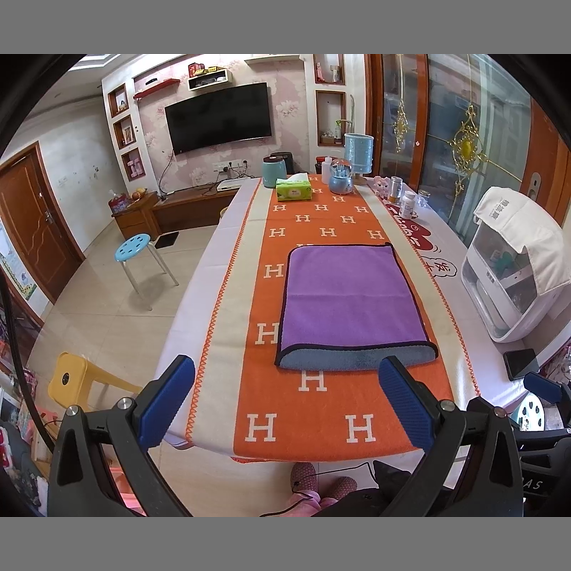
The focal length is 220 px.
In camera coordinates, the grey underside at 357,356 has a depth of 339 millimeters.
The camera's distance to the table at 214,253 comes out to 591 millimeters.
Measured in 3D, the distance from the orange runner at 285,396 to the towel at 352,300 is 235 millimeters.
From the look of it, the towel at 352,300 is 439 millimeters from the camera.
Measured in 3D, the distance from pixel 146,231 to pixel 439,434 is 2747 millimeters.
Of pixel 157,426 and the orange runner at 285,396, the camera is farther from the orange runner at 285,396.
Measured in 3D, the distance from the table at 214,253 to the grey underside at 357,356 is 461 millimeters.
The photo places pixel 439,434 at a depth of 48 millimeters.
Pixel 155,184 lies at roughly 2066 millimeters from the camera.
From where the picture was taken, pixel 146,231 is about 2110 millimeters away.
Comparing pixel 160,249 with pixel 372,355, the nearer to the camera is pixel 372,355.
